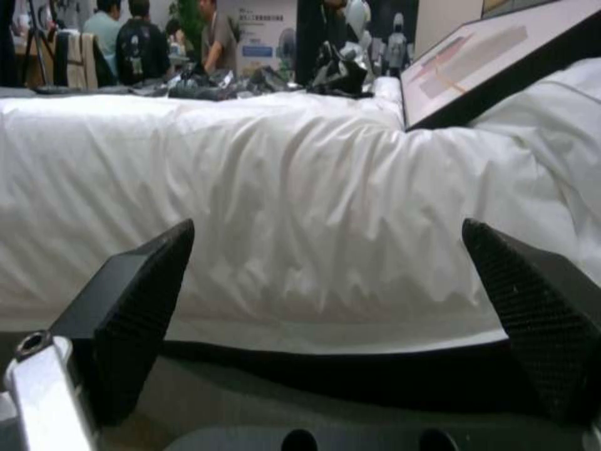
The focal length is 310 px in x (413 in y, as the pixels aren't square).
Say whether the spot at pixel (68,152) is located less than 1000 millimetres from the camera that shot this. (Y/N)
Y
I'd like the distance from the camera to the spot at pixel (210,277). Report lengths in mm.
About 485 millimetres from the camera.
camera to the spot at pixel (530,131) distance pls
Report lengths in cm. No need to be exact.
I'd say 41 centimetres.
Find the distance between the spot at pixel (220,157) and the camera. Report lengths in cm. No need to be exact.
Roughly 46 centimetres from the viewpoint.
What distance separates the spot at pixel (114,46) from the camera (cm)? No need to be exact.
I'd say 216 centimetres.
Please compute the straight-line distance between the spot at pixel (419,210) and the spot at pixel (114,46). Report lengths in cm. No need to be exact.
~249 centimetres
